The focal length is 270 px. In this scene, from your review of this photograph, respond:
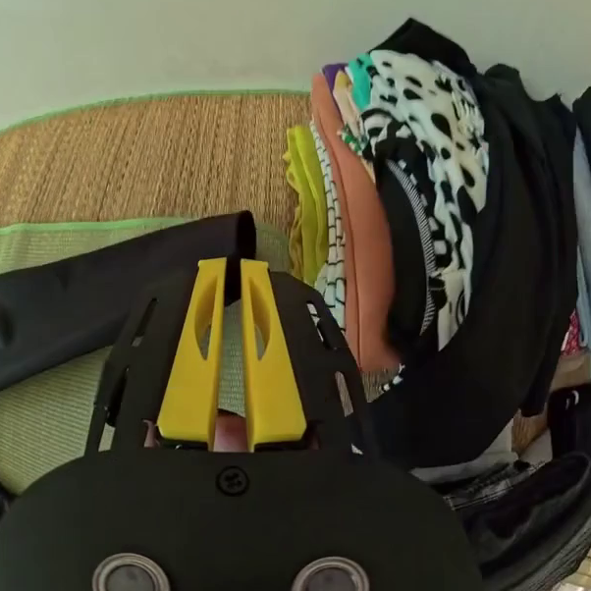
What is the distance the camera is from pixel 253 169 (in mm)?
347

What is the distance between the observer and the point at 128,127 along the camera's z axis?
1.109 feet

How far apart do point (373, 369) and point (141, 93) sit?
53.9 centimetres

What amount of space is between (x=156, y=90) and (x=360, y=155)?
38.7 centimetres

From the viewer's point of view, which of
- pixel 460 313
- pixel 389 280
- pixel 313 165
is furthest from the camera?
pixel 313 165

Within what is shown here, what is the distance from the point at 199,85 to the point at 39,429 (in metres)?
0.59

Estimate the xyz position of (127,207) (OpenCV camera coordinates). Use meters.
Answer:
(-0.227, -0.120, 0.315)

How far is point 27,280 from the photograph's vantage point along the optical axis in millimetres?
254

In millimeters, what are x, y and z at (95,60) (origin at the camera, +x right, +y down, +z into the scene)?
(-299, -379, 256)

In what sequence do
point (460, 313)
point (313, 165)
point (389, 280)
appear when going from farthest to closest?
point (313, 165) > point (389, 280) > point (460, 313)

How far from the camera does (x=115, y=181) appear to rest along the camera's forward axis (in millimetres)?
320

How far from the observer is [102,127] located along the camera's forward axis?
0.33 meters

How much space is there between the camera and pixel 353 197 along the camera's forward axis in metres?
0.24

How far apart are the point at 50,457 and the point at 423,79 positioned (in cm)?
59.4

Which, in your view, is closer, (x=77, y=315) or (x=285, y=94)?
(x=77, y=315)

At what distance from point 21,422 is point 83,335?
193mm

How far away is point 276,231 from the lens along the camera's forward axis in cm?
33.1

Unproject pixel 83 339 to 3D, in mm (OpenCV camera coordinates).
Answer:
(-241, 57, 255)

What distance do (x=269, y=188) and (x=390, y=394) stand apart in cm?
28.0

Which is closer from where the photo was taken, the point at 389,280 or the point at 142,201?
the point at 389,280

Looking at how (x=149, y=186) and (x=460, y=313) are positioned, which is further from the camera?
(x=149, y=186)

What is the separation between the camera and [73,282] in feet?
0.87

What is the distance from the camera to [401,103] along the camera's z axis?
0.577ft
